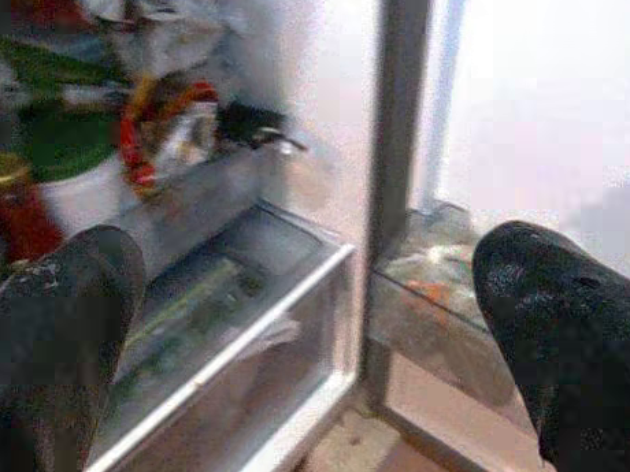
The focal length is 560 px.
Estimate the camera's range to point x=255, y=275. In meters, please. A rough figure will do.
0.63 m or so.
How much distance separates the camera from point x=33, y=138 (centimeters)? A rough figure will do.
That's 46 cm.
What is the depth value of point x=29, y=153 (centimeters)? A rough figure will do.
About 46 cm.
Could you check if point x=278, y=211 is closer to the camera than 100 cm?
yes
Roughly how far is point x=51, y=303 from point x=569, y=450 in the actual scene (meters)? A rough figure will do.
~0.07 m
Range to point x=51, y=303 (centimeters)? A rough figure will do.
Looks like 7 cm.
